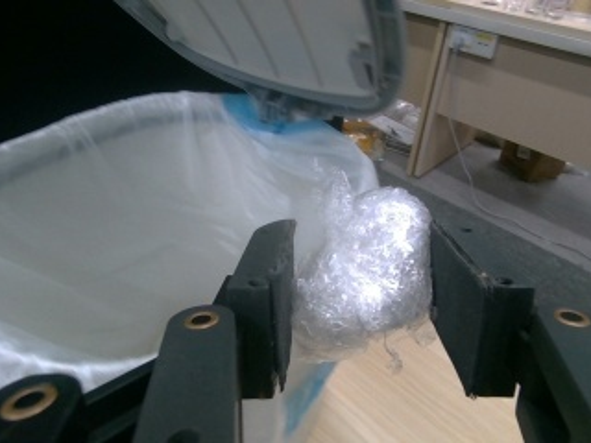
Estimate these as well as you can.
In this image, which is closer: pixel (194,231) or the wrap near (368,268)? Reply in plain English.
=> Between pixel (194,231) and the wrap near (368,268), the one that comes first in depth is the wrap near (368,268).
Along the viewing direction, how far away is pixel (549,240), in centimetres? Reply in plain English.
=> In camera coordinates, pixel (549,240) has a depth of 149.8cm.
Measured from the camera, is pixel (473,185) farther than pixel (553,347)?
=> Yes.
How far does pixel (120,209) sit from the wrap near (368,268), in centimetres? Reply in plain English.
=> Straight-line distance, the wrap near (368,268) to pixel (120,209): 24.9cm.
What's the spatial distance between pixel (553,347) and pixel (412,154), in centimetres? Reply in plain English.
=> Taking depth into account, pixel (553,347) and pixel (412,154) are 179.4cm apart.
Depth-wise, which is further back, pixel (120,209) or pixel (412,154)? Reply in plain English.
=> Of the pair pixel (120,209) and pixel (412,154), the one farther out is pixel (412,154).
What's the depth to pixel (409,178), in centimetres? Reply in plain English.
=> The depth of pixel (409,178) is 179.8cm.
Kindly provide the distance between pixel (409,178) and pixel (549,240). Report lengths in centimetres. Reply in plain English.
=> Between pixel (409,178) and pixel (549,240), the distance is 62.6cm.
